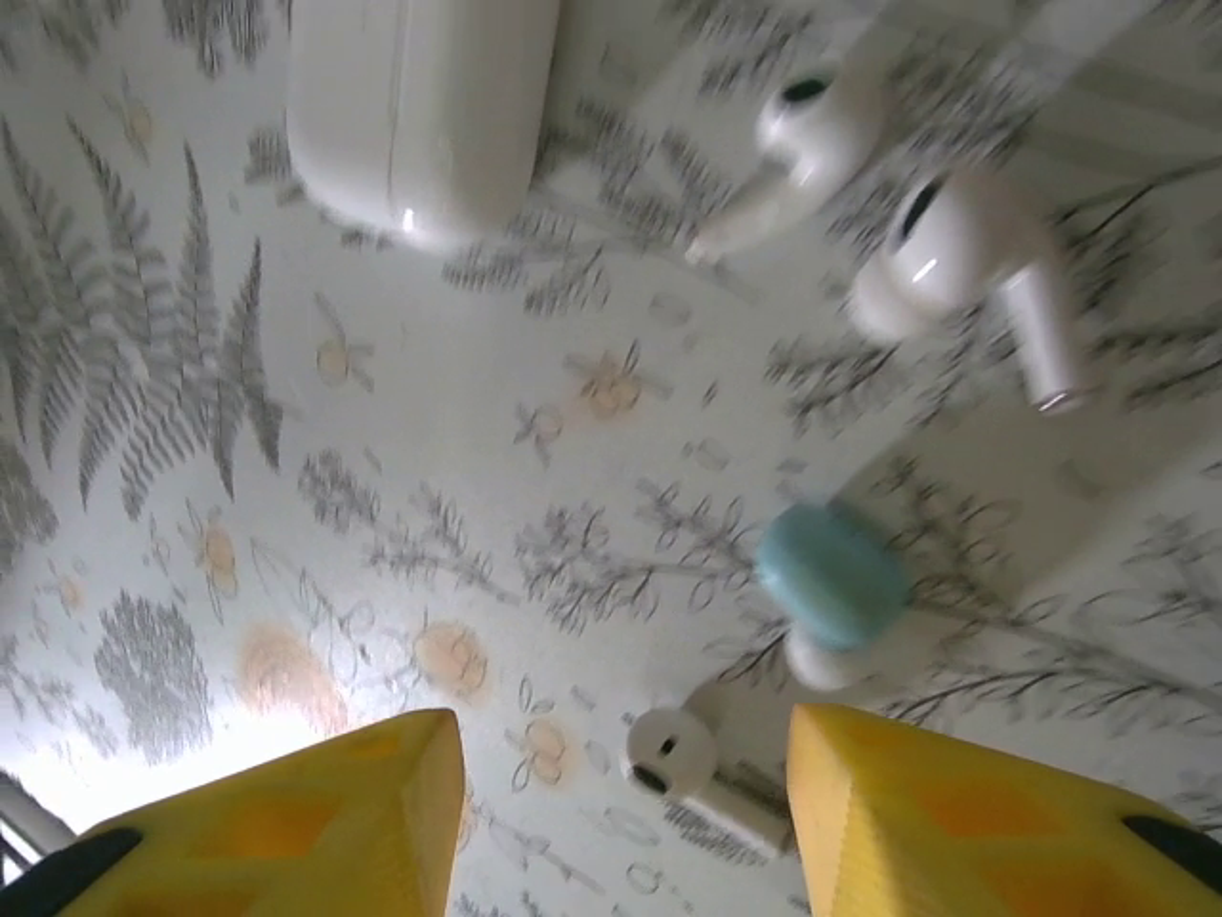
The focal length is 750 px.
**in this photo, which way does the white earbud at [669, 751] have to slide to end up at the white case at [419, 106]: right or left? Format: JSON**
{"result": "left"}

**Is the white case at [419, 106] positioned on the right or on the left of the teal earbud at [829, 574], as seen in the image? Format: JSON**
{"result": "left"}

**If the fingers spread to 8.9 millimeters, is the teal earbud at [829, 574] too wide for them? Format: JSON**
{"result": true}

